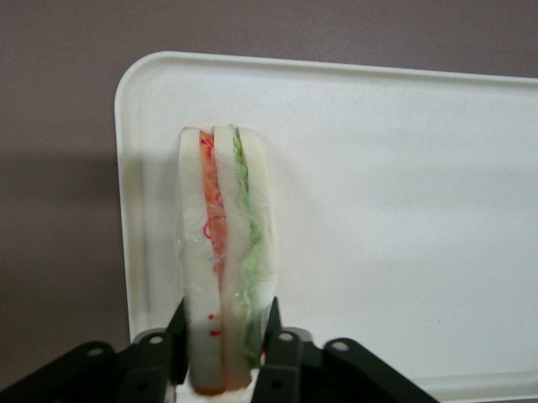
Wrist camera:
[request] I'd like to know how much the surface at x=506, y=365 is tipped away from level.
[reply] 0°
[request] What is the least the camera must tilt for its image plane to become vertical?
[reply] 76°
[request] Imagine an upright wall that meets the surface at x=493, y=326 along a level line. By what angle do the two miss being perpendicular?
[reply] 0°
